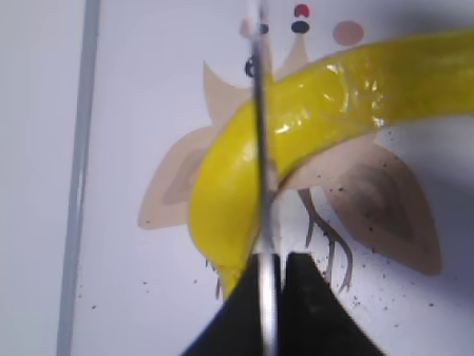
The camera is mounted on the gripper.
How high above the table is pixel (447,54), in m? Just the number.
0.033

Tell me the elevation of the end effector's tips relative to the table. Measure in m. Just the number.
0.110

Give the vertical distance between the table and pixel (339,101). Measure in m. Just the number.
0.033

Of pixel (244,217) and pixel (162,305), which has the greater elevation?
pixel (244,217)

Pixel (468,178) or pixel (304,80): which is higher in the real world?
pixel (304,80)

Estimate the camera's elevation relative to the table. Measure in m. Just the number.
0.225

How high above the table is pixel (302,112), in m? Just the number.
0.033

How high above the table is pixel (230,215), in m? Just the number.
0.029

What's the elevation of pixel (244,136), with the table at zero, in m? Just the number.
0.033

